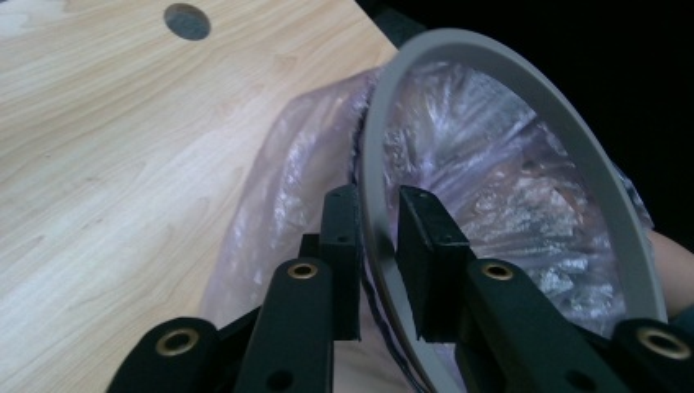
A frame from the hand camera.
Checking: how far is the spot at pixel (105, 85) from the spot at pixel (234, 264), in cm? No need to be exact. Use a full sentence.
The actual distance between the spot at pixel (105, 85) and the spot at pixel (234, 264) is close to 21 centimeters.
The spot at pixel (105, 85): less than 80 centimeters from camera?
Yes.
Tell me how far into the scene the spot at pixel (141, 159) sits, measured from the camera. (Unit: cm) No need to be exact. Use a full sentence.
From the viewpoint of this photo, the spot at pixel (141, 159) is 34 centimeters away.
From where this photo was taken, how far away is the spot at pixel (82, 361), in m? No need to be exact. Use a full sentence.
The distance between the lens and the spot at pixel (82, 361) is 0.27 meters.
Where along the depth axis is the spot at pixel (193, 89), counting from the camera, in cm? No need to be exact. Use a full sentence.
The distance between the lens and the spot at pixel (193, 89) is 38 centimeters.
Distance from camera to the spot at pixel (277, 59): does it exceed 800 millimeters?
No.
